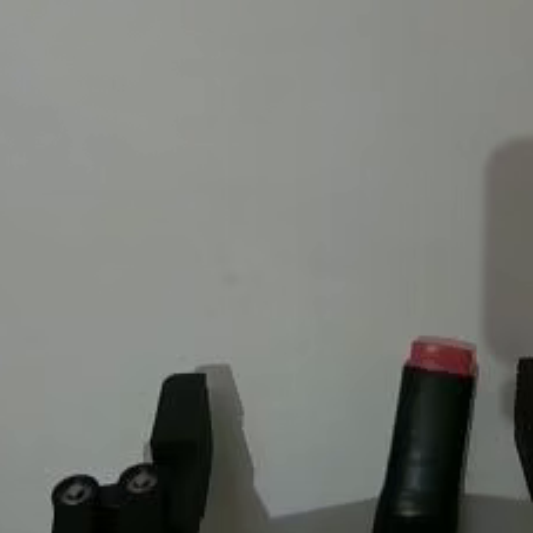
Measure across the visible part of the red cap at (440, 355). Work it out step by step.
True size ≈ 1.2 cm
Opposite edges: (412, 351), (475, 360)
Size in pixels = √((475 - 412)² + (360 - 351)²) = 64 px
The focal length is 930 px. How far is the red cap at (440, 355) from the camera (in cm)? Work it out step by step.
Depth = focal length · true size / size in pixels = 930 · 1.2 / 64 = 17.4 cm
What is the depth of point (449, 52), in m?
0.202
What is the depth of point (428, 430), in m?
0.170
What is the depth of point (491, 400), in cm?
18.4
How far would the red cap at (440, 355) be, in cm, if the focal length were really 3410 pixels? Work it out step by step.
Depth = focal length · true size / size in pixels = 3410 · 1.2 / 64 = 63.9 cm
